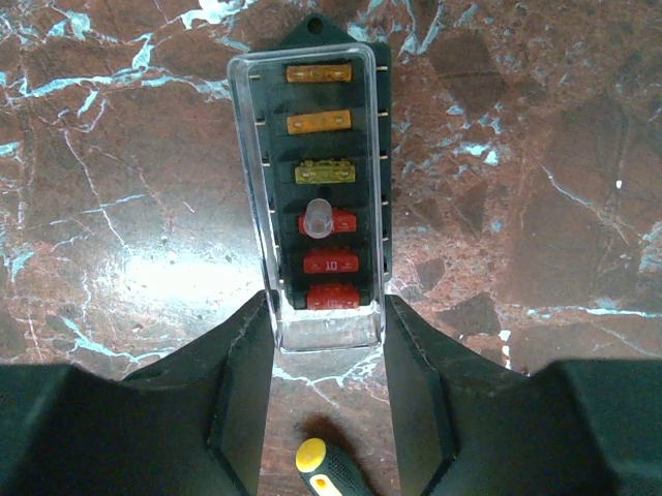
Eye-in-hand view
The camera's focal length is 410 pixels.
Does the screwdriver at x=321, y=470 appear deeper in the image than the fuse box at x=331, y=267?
yes
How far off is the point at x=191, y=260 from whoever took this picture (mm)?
178
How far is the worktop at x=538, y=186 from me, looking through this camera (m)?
0.168
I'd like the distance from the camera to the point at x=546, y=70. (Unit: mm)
151
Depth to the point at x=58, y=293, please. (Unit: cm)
18.3
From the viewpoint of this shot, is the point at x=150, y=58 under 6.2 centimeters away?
no
